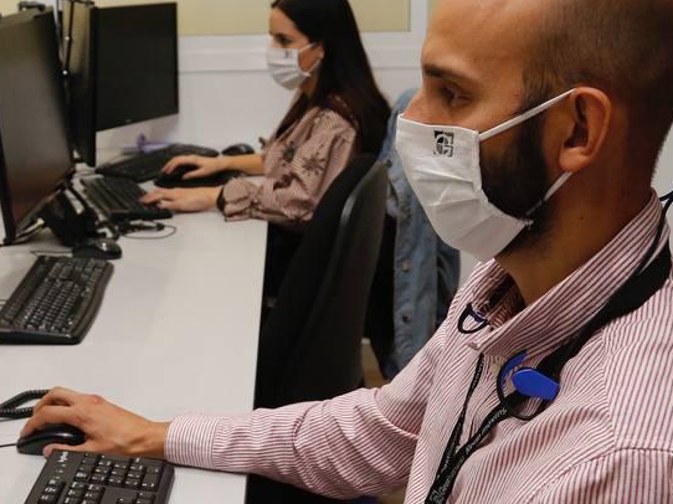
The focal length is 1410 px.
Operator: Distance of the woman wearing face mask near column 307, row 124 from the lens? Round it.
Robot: Around 2.8 m
